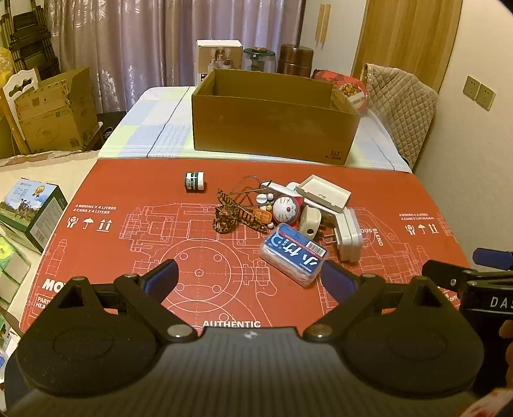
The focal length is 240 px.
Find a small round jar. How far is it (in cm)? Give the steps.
Location: (194, 181)
Edge pixels: (184, 181), (204, 181)
Size in pixels = 204 - 184 = 20 px
Physical size ≈ 3.4 cm
Distance from the camera = focal length × physical size / size in pixels = 240 × 3.4 / 20 = 40.8 cm
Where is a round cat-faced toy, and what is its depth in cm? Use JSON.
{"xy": [285, 208], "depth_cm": 34.6}
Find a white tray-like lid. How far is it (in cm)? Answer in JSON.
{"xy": [324, 192], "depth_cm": 42.5}
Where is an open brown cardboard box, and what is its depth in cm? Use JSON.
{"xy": [273, 128], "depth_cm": 45.4}
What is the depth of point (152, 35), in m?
1.209
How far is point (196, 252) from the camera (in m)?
0.328
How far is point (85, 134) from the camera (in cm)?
102.3
